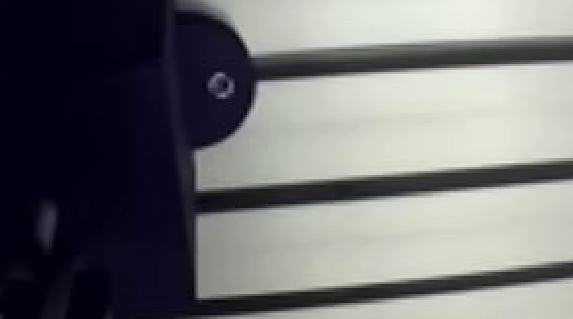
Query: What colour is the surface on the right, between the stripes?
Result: Pale grey or off-white
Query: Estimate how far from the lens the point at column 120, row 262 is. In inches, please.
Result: 7.9
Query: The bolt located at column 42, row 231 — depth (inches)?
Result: 7.1
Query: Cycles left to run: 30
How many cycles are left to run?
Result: 30 cycles
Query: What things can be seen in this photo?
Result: A dark rounded part with a bolt, a large dark shape, and a pale surface with dark stripes
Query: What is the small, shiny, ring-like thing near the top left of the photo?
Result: It looks like the head of a bolt or screw set in a dark rounded part.
